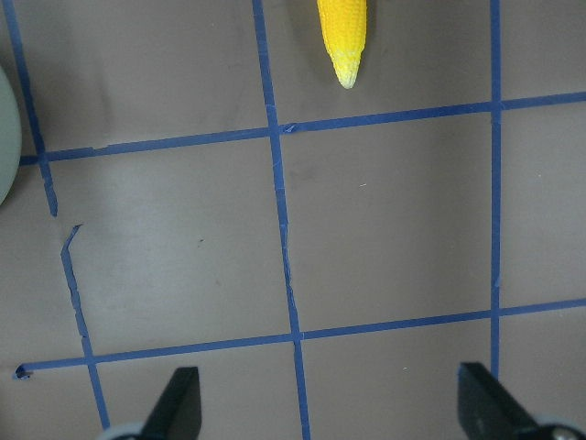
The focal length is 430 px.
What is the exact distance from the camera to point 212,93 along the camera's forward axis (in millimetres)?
437

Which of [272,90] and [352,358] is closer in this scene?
[272,90]

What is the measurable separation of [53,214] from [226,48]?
257mm

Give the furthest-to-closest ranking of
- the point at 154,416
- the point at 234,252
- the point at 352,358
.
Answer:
1. the point at 352,358
2. the point at 234,252
3. the point at 154,416

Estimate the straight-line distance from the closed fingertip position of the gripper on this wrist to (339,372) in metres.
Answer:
0.382

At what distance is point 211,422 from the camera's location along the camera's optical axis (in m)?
0.527

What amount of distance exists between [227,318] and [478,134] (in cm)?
34.7

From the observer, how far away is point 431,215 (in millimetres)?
477

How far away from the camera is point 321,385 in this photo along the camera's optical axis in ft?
1.710

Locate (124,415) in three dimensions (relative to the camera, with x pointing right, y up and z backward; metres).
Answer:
(-0.208, -0.239, -0.521)

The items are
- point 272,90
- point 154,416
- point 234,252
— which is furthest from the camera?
point 234,252

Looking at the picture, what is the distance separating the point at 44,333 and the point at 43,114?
249 mm

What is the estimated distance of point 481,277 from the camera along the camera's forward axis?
49.6 cm

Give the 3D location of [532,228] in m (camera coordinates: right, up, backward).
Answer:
(0.272, -0.008, -0.485)

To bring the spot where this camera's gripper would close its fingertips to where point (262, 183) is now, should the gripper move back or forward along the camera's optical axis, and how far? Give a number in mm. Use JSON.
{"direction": "forward", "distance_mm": 301}

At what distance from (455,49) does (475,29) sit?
0.027 meters

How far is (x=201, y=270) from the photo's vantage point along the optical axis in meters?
0.482

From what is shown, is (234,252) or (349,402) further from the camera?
(349,402)

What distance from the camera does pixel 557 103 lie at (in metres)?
0.453

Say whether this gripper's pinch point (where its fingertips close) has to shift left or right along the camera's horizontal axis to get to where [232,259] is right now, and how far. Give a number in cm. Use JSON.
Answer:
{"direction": "left", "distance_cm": 8.2}

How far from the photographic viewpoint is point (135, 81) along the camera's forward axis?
16.99 inches

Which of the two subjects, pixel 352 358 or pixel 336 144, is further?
pixel 352 358

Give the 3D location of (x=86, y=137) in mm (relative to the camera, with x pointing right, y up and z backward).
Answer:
(-217, 88, -443)

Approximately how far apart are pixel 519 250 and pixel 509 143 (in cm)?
12.5

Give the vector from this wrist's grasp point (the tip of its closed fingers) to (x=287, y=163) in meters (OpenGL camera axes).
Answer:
(-0.020, 0.120, -0.297)

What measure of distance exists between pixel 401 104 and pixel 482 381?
365mm

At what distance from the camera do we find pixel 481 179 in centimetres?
46.9
